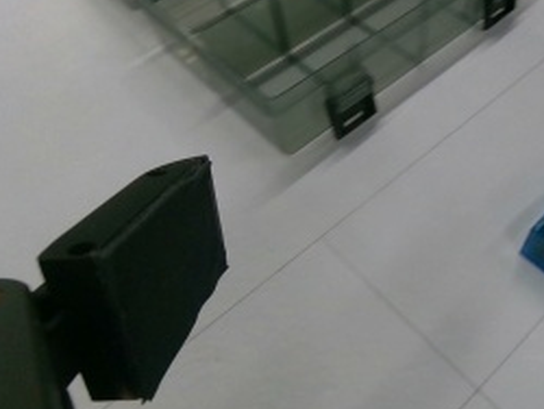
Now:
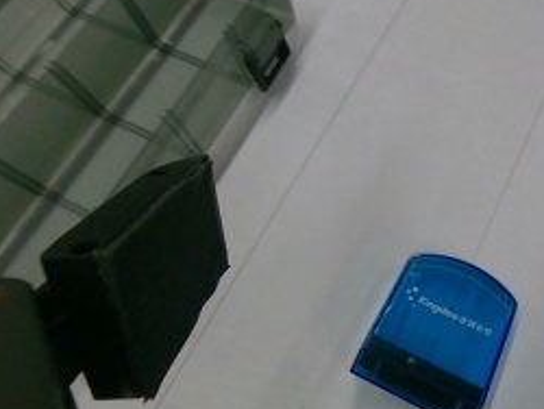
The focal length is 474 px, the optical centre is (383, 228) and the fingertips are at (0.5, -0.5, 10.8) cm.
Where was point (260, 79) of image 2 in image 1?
[486, 18]
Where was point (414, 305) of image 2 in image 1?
out of view
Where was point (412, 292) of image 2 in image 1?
out of view
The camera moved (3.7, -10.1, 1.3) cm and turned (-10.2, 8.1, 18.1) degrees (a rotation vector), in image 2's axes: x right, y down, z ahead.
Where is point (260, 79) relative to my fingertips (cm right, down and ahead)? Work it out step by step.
Match in image 1: (486, 18)
Lens distortion: small
With the camera's turn undone = (486, 18) rotated by (10.2, -8.1, -18.1) degrees = (335, -102)
Disparity in y = -102 - 79 = -181 px
Pixels from centre = -102 - 228 = -330 px
Depth = (focal length · move down - pixels from centre · move ahead) / disparity = (474 · (-10.1) - (-330) · 1.3) / (-181) = (-4787.4 - (-429)) / (-181) = -4358.4 / (-181) = 24.1 cm
Right of the camera = (x - centre x) · depth / focal length = (260 - 383) · 24.1 / 474 = -6.3 cm
Down from the camera = (y - centre y) · depth / focal length = (79 - 228) · 24.1 / 474 = -7.6 cm
From the fingertips = (right, down, depth) - fingertips = (-6.3, -7.6, 24.1) - (0.5, -0.5, 10.8) = (-6.8, -7.1, 13.3) cm
Between the fingers? no
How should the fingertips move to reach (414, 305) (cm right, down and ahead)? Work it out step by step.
Match in image 1: out of view, so can't triangulate
Depth ≈ 18.6 cm
Right of the camera = (x - centre x) · depth / focal length = (414 - 383) · 18.6 / 474 = 1.2 cm
Down from the camera = (y - centre y) · depth / focal length = (305 - 228) · 18.6 / 474 = 3.0 cm
From the fingertips = (right, down, depth) - fingertips = (1.2, 3.0, 18.6) - (0.5, -0.5, 10.8) = (0.7, 3.5, 7.8) cm
Between the fingers? no
